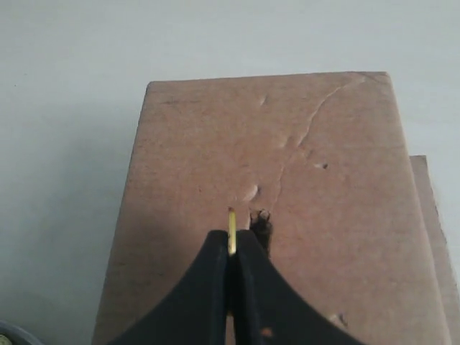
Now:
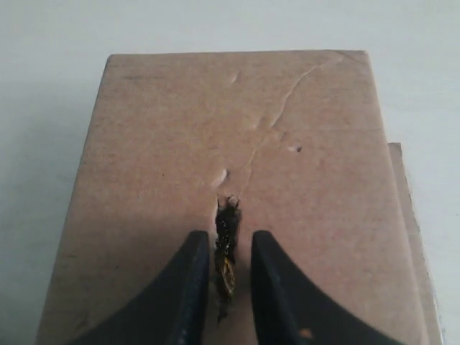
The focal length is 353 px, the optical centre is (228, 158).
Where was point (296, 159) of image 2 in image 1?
[322, 175]
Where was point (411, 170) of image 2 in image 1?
[437, 182]
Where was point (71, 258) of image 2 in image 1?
[121, 266]
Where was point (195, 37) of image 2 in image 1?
[222, 57]
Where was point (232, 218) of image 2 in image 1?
[264, 231]
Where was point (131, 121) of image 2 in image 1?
[170, 142]
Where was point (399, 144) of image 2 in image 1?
[424, 156]
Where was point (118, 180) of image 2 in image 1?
[161, 196]
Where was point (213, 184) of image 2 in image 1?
[246, 199]
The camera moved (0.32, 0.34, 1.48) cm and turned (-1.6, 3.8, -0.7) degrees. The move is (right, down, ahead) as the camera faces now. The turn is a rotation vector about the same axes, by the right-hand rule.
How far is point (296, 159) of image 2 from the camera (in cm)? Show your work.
Same point in image 1: (322, 175)
Lens distortion: small
Without the rotation = (322, 175) rotated by (1.6, -3.8, 0.7) degrees = (297, 166)
Shift in y = 166 - 159 = 7 px, too small to triangulate
Estimated depth: about 15.1 cm
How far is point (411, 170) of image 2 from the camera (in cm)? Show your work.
Same point in image 1: (437, 182)
Lens distortion: small
Without the rotation = (437, 182) rotated by (1.6, -3.8, 0.7) degrees = (406, 174)
Shift in x = 406 - 411 = -5 px, too small to triangulate
Estimated depth: about 25.9 cm
